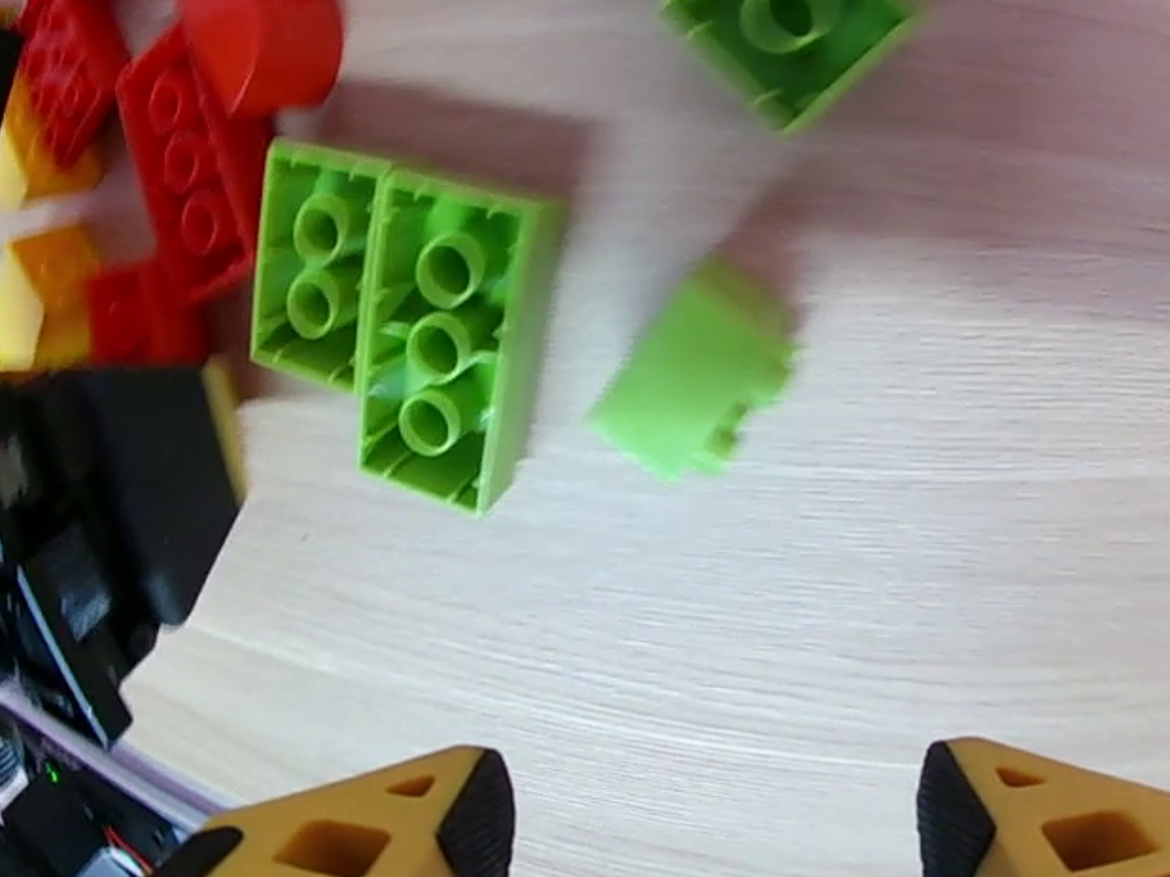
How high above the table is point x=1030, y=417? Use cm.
Around 0.0 cm.

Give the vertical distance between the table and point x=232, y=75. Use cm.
Around 3.1 cm.

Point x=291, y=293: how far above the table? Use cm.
Around 2.2 cm.

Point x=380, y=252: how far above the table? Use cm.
Around 2.4 cm.

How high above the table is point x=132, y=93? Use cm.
Around 2.2 cm.

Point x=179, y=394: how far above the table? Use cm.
Around 4.0 cm.

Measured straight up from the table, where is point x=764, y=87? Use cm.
Around 2.1 cm.

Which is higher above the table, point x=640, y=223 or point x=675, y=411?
Point x=675, y=411.

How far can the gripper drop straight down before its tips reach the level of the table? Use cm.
Around 8.4 cm.

